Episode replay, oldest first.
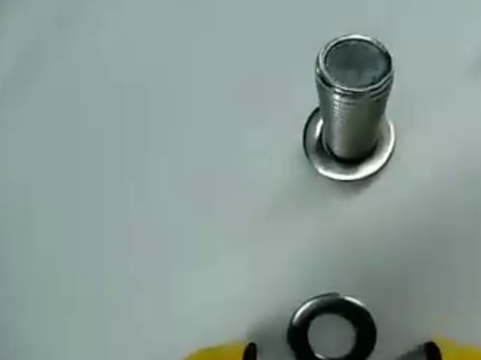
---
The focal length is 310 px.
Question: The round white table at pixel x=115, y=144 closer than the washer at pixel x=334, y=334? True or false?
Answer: False.

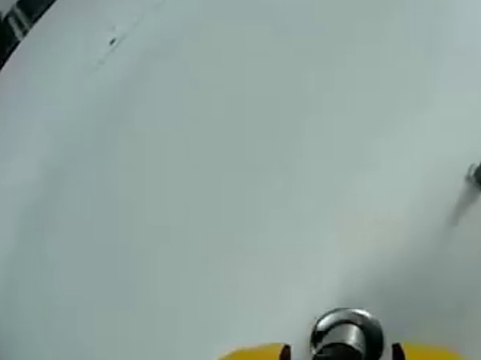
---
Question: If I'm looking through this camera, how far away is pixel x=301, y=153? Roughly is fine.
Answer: About 20 centimeters.

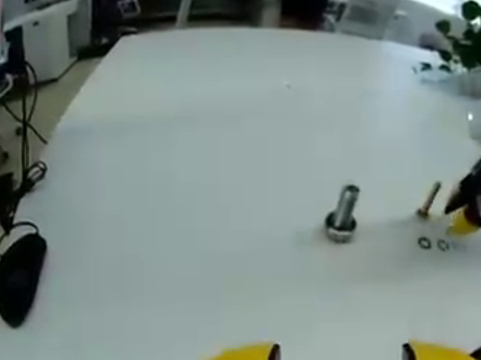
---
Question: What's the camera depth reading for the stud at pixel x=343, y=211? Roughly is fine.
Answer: About 31 centimeters.

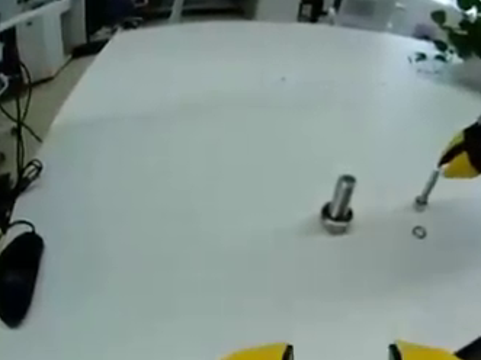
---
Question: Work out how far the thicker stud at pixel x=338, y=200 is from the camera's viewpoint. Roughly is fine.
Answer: About 31 centimeters.

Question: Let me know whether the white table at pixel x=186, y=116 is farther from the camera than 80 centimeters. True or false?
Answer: False.

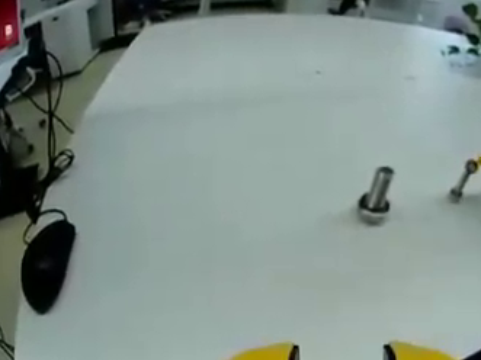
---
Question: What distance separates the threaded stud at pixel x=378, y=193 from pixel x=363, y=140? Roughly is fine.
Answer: About 16 centimeters.

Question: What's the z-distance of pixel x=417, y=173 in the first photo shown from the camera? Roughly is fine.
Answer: About 12 centimeters.

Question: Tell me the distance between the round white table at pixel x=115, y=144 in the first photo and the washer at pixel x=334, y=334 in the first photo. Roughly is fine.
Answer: About 16 centimeters.

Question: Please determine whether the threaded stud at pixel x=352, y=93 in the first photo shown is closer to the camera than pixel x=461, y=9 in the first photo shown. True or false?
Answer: True.

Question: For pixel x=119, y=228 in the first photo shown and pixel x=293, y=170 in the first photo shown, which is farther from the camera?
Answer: Pixel x=119, y=228 in the first photo shown.

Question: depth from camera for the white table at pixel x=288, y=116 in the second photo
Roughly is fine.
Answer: About 21 centimeters.

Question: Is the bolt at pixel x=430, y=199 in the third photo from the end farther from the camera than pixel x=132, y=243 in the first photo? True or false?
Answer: True.

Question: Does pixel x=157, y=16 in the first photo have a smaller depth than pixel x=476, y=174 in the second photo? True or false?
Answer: False.

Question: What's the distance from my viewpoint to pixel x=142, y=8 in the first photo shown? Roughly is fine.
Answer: About 20 centimeters.

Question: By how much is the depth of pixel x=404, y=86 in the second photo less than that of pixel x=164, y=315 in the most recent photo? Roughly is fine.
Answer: 8 centimeters.

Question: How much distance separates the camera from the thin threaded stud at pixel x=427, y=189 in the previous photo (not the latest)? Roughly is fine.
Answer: About 33 centimeters.

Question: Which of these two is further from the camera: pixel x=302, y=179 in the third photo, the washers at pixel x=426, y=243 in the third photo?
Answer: Pixel x=302, y=179 in the third photo.

